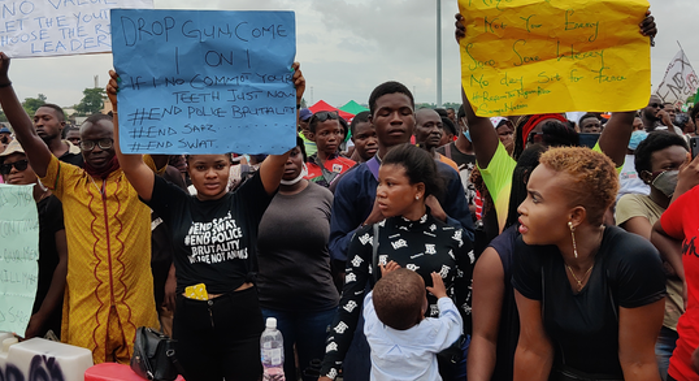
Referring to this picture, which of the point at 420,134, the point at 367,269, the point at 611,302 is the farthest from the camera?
the point at 420,134

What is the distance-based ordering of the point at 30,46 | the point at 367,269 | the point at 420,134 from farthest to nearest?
the point at 420,134
the point at 30,46
the point at 367,269

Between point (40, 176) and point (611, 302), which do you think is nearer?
point (611, 302)

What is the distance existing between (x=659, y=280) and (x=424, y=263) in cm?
102

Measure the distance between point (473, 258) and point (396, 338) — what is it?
0.67 meters

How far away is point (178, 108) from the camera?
3.26 metres

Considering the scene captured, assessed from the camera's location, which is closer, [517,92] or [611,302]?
[611,302]

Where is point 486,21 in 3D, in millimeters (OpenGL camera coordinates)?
(672, 828, -3162)

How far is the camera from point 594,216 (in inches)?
86.1

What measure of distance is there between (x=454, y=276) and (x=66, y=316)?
7.84ft

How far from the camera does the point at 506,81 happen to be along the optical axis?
317cm

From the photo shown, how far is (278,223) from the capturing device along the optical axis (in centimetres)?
423

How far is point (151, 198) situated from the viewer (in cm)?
345

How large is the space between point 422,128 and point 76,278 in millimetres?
4016

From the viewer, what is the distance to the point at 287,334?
4.11 metres

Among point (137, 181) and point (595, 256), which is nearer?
point (595, 256)

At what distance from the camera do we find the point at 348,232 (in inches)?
152

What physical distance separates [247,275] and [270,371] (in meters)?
0.79

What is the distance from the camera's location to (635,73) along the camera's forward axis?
303 centimetres

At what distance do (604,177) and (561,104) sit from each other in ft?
3.23

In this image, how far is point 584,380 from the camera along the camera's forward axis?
7.69ft

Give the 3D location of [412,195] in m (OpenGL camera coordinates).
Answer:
(0.29, -0.03, -2.93)

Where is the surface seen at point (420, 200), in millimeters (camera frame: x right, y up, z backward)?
(331, -50, -2985)
